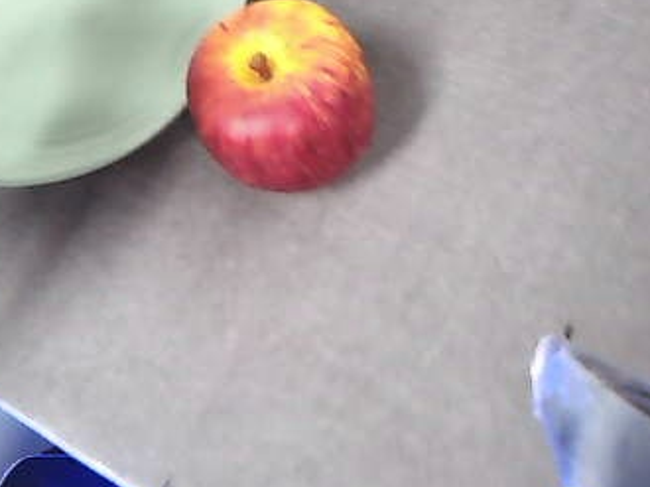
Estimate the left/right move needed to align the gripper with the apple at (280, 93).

1.6 cm right

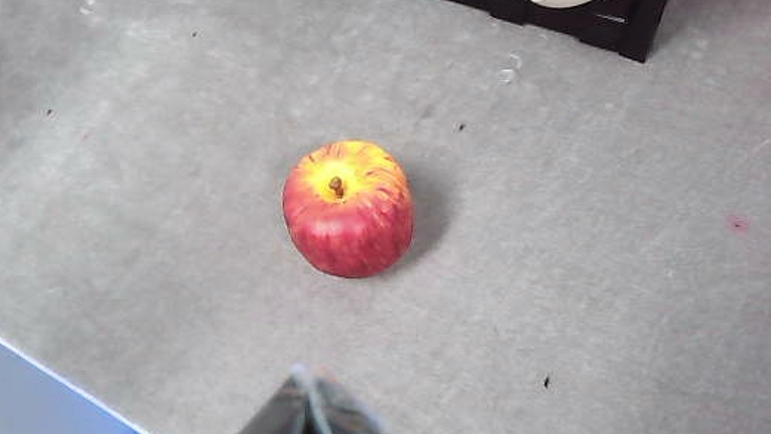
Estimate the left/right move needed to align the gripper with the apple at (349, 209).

2.1 cm right

